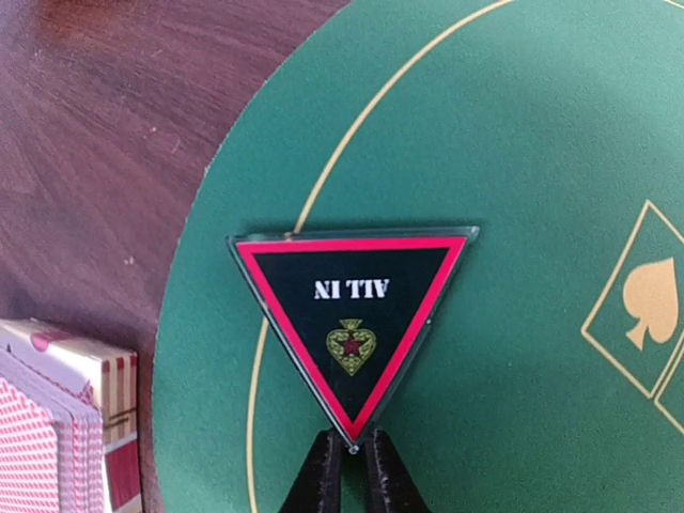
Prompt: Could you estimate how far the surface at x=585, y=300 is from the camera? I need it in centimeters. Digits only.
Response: 9.5

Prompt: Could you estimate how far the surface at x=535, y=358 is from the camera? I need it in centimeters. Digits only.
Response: 9.4

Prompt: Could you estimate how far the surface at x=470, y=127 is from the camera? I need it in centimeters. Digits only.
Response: 10.5

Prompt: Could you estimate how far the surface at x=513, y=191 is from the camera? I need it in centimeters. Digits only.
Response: 10.1

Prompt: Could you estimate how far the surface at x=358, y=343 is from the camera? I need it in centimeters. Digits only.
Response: 8.8

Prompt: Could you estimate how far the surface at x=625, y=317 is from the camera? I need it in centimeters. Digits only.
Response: 9.2

